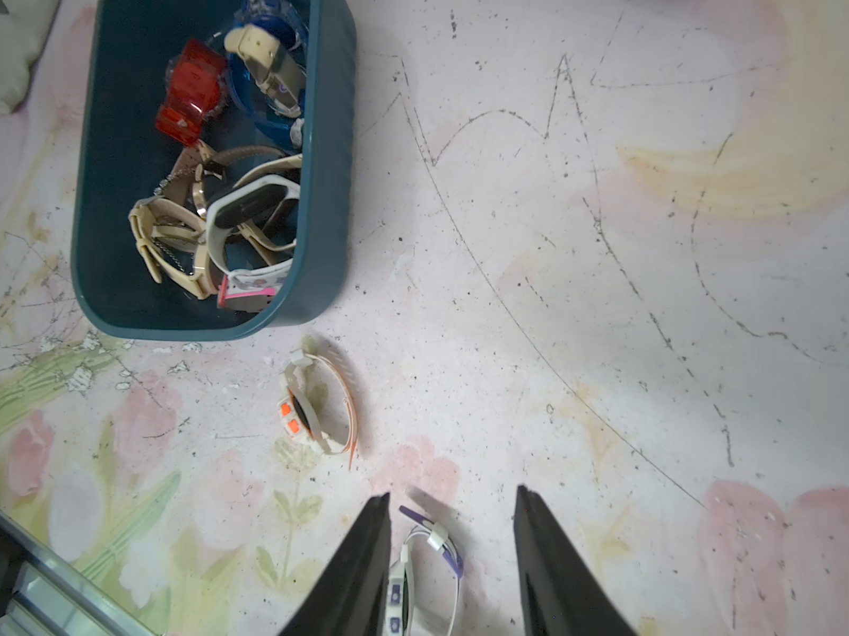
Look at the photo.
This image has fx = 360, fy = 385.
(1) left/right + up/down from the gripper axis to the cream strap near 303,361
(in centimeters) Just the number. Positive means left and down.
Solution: 9.5, 4.1
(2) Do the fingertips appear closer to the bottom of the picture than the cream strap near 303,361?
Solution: yes
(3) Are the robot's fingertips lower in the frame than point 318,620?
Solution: no
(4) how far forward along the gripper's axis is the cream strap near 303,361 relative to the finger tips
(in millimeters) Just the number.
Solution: 129
